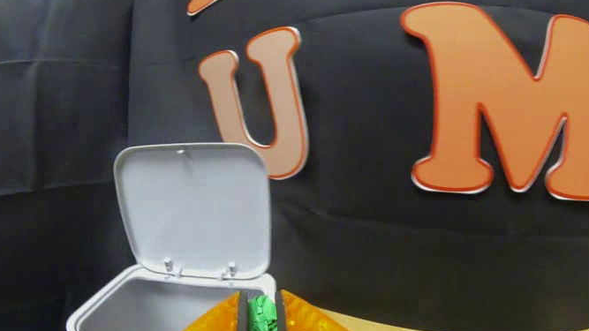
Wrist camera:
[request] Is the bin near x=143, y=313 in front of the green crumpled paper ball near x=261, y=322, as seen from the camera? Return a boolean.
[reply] false
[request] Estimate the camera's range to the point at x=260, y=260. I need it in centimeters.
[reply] 33.1
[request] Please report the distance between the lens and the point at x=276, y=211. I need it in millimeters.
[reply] 579
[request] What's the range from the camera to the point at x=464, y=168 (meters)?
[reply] 0.358
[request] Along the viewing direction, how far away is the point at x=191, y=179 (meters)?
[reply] 0.314
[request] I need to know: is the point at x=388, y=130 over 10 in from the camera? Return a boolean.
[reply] true
